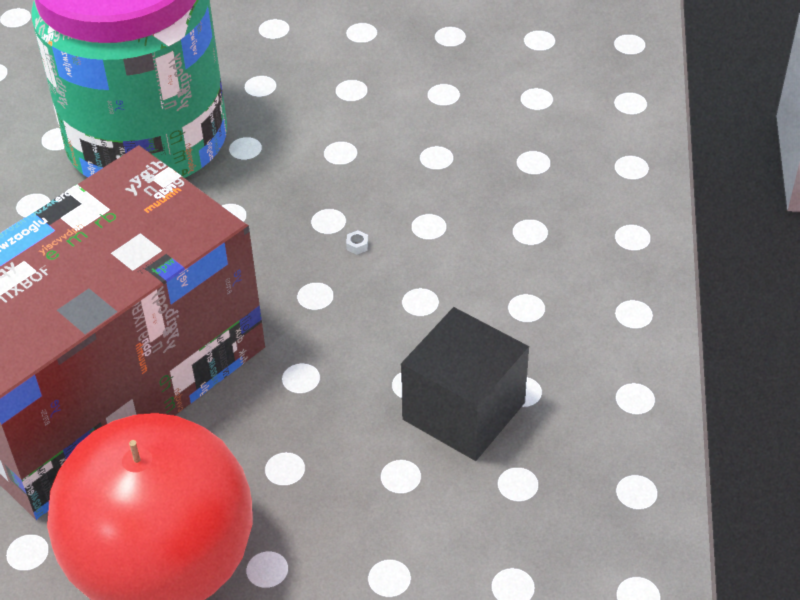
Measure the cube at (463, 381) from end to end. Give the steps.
Physical span: about 5.2 cm
Edge pixels: (432, 436), (494, 328)
Span in pixels = sqrt((494 - 432)^2 + (436 - 328)^2) = 125 px
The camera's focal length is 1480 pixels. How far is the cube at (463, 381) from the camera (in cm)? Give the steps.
Depth = focal length * physical span / span in pixels = 1480 * 5.2 / 125 = 61.6 cm
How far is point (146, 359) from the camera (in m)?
0.589
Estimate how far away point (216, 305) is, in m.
0.604
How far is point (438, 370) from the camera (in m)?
0.591
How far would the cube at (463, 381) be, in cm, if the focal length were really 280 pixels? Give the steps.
Depth = focal length * physical span / span in pixels = 280 * 5.2 / 125 = 11.6 cm
